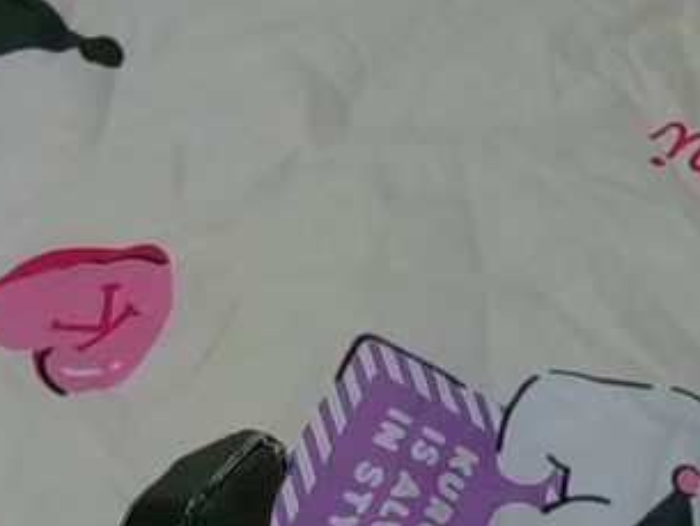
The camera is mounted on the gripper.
Camera distance of the spot at (639, 72)?
(1) 444 mm (2) 632 mm
=> 1
distance from camera to the spot at (641, 138)?
(1) 418 mm (2) 795 mm
=> 1
how much farther is the spot at (168, 221) compared to the spot at (86, 407)
(1) 34 mm (2) 53 mm
=> 2
Which is farther from the spot the photo was taken from, the spot at (400, 35) or the spot at (242, 364)?
(1) the spot at (242, 364) (2) the spot at (400, 35)
=> 2
Depth of the spot at (574, 28) from the viewer?
(1) 2231 mm (2) 1017 mm (3) 4893 mm (4) 464 mm
=> 4
How far apart are the spot at (168, 221) and the spot at (639, 72) in real space, point to point?
(1) 461 mm (2) 55 mm (3) 111 mm (4) 227 mm
=> 4
